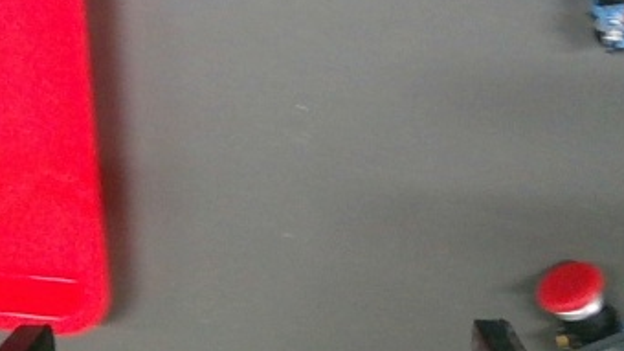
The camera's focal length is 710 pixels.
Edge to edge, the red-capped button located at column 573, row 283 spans four centimetres.
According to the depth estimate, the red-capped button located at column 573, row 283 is forty-two centimetres from the camera.
